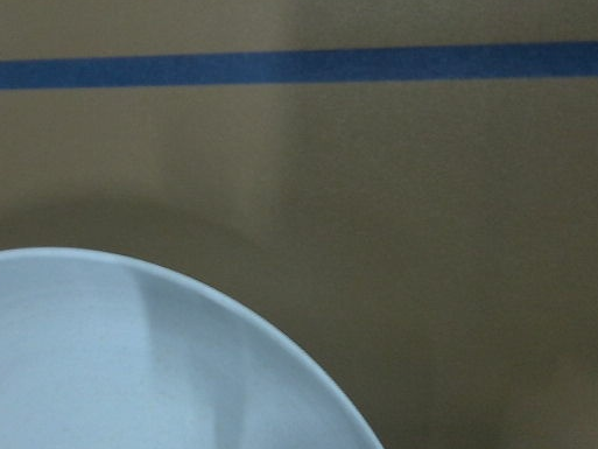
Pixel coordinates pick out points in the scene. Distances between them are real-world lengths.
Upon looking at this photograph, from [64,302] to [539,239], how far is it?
0.488 feet

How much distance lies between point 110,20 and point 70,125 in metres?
0.037

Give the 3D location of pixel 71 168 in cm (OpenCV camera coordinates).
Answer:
(-7.8, -1.9, 18.5)

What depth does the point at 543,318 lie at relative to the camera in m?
0.162

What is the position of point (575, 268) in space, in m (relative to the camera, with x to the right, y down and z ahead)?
(0.082, 0.013, 0.160)

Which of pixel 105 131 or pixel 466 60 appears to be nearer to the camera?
pixel 466 60

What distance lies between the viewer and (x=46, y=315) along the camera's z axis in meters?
0.175

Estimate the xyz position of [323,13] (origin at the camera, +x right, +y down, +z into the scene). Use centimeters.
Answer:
(0.8, -6.5, 16.9)

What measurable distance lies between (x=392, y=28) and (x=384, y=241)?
6.5cm

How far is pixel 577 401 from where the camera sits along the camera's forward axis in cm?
16.2

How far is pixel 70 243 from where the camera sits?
0.615ft

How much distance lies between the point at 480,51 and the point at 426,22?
1.9 centimetres

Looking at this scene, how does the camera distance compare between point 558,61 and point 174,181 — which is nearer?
point 558,61

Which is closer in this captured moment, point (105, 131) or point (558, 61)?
point (558, 61)

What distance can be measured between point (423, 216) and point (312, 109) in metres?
0.048

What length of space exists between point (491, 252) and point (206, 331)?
90 mm

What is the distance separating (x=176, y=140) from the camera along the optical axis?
179 mm

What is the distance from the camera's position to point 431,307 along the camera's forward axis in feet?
0.550

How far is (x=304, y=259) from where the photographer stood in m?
0.174

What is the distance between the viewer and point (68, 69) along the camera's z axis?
18.4 centimetres

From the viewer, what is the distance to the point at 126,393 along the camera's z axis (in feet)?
0.586
